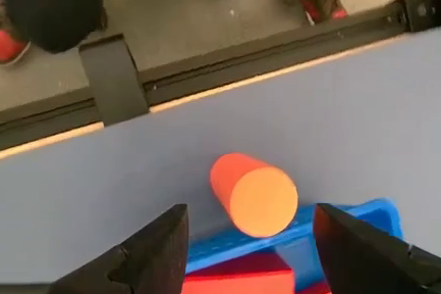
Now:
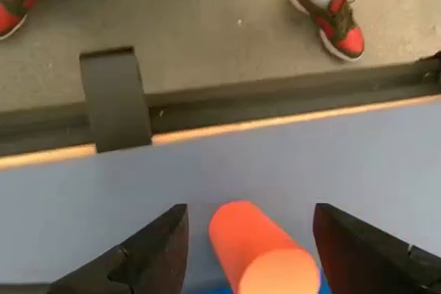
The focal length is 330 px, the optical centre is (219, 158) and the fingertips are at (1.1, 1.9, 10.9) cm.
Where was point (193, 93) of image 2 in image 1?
[180, 65]
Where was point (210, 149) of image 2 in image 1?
[201, 111]
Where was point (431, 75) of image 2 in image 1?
[393, 18]
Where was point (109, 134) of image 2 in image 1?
[113, 109]
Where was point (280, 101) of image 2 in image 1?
[260, 60]
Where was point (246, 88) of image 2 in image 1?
[227, 54]
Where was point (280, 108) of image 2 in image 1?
[261, 67]
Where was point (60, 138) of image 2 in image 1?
[74, 119]
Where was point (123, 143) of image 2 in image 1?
[125, 115]
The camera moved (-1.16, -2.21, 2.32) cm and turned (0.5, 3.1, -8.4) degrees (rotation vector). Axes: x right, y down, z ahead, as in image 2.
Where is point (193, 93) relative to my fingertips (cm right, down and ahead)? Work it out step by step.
Match in image 1: (180, 65)
Lens distortion: small
Without the rotation = (180, 65) rotated by (-0.5, -3.1, 8.4) degrees = (176, 61)
Shift in y = 61 − 93 = -32 px
Pixels from centre = 61 − 158 = -97 px
Depth = (focal length × move down − pixels from centre × move ahead) / shift = (330 × (-2.21) − (-97) × 2.32) / (-32) = (-729.3 − (-225.04)) / (-32) = -504.26 / (-32) = 15.8 cm
Right of the camera = (x − centre x) × depth / focal length = (193 − 219) × 15.8 / 330 = -1.2 cm
Down from the camera = (y − centre y) × depth / focal length = (93 − 158) × 15.8 / 330 = -3.1 cm
Offset = (right, down, depth) − fingertips = (-1.2, -3.1, 15.8) − (1.1, 1.9, 10.9) = (-2.3, -5.0, 4.9) cm
Between the fingers? no
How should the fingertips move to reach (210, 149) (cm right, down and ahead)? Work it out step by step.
Match in image 1: (201, 111)
Lens distortion: small
Without the rotation = (201, 111) rotated by (-0.5, -3.1, 8.4) degrees = (190, 110)
Shift in y = 110 − 149 = -39 px
Pixels from centre = 110 − 158 = -48 px
Depth = (focal length × move down − pixels from centre × move ahead) / shift = (330 × (-2.21) − (-48) × 2.32) / (-39) = (-729.3 − (-111.36)) / (-39) = -617.94 / (-39) = 15.8 cm
Right of the camera = (x − centre x) × depth / focal length = (210 − 219) × 15.8 / 330 = -0.4 cm
Down from the camera = (y − centre y) × depth / focal length = (149 − 158) × 15.8 / 330 = -0.4 cm
Offset = (right, down, depth) − fingertips = (-0.4, -0.4, 15.8) − (1.1, 1.9, 10.9) = (-1.5, -2.3, 4.9) cm
Between the fingers? no
